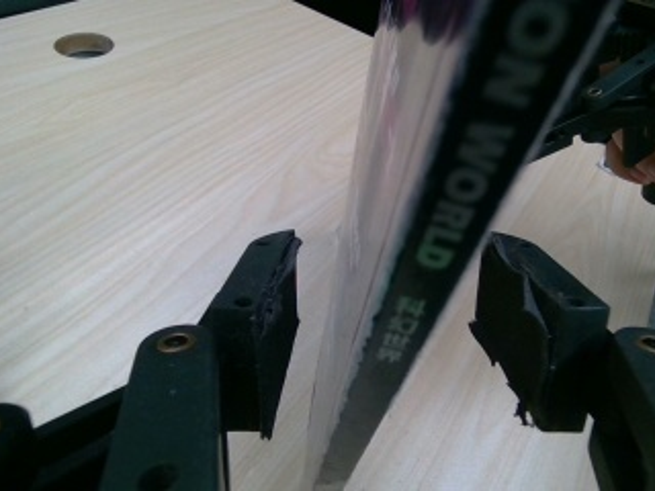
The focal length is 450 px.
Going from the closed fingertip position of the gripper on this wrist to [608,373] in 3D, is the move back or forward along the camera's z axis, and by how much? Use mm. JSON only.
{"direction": "back", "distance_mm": 45}

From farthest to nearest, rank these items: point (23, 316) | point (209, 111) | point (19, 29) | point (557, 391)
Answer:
point (19, 29) → point (209, 111) → point (23, 316) → point (557, 391)

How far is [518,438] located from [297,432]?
11.4 cm

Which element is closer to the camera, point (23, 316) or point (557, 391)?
point (557, 391)

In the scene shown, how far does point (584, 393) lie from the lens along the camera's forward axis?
0.075 meters

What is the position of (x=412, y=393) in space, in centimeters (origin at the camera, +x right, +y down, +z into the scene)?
(4.5, 7.9, 23.4)

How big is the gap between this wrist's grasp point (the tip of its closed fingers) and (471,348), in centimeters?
16.8

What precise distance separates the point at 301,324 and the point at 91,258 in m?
0.130

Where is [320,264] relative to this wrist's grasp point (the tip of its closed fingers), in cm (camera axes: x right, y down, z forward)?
(-2.0, 0.5, 17.1)

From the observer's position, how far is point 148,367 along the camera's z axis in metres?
0.068

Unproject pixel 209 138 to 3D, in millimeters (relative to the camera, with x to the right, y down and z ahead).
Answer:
(-92, -85, 355)

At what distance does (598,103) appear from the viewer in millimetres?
165

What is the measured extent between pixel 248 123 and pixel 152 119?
0.075 metres

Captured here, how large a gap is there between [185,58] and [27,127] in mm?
156

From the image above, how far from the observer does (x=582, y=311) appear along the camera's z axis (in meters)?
0.072

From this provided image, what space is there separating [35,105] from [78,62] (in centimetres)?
7.0

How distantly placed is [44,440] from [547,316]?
82mm

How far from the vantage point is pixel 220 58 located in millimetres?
439

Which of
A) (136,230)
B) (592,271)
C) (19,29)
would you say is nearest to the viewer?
(136,230)

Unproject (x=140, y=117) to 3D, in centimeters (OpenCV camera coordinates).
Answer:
(-14.8, -10.2, 36.1)

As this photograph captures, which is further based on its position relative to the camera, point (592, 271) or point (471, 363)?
point (592, 271)

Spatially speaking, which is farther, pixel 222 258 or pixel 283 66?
pixel 283 66

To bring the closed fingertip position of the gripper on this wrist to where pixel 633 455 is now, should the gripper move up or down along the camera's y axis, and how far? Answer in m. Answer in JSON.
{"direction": "down", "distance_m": 0.023}

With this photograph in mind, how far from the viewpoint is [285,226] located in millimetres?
303

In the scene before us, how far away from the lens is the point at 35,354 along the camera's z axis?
226 mm

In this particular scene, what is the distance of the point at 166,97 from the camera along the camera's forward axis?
38.5 centimetres

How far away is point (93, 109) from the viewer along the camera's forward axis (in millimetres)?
361
